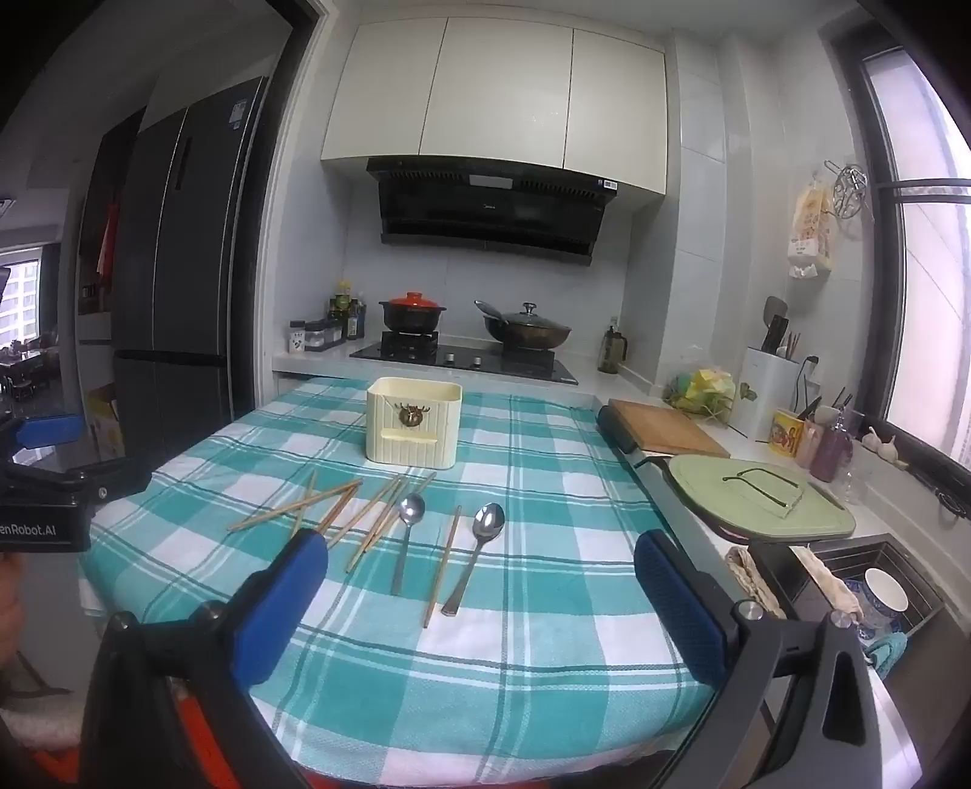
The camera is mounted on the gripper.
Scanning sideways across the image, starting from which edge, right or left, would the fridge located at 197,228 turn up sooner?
left

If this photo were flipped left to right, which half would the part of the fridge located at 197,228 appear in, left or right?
right

